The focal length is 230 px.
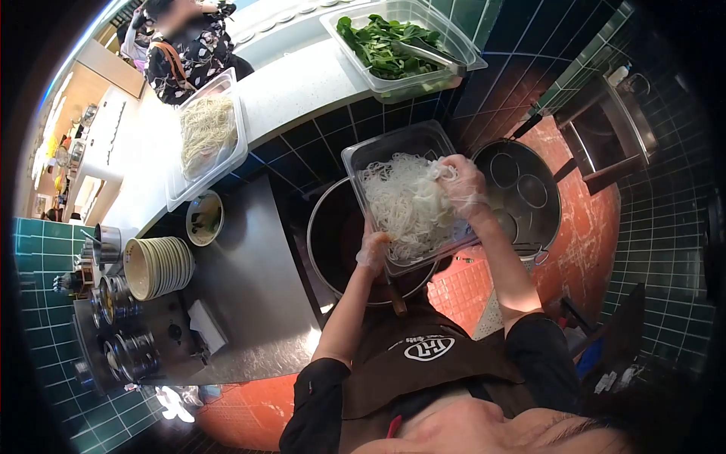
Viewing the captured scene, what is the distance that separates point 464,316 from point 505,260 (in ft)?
3.602

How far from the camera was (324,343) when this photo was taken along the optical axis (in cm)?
42.6

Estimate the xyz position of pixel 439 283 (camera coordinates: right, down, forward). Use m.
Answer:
(0.424, 0.232, 1.313)

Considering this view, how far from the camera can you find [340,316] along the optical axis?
1.467 feet

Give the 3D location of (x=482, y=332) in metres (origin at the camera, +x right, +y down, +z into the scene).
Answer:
(0.732, 0.559, 1.267)

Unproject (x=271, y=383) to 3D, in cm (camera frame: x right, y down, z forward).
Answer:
(-68.5, 98.3, 132.6)

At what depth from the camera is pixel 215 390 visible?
106.3cm

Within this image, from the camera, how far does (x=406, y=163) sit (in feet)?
1.872

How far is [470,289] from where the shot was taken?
1.299 m

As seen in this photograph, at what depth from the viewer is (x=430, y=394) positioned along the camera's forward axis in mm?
226

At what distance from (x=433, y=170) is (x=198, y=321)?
79.9cm

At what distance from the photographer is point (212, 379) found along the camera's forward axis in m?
0.611

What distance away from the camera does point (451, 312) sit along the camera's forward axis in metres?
1.300

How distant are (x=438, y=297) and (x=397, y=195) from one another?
0.954 meters

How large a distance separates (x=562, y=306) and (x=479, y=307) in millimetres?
719

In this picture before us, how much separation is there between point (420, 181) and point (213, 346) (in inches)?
30.52

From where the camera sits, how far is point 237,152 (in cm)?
37.4
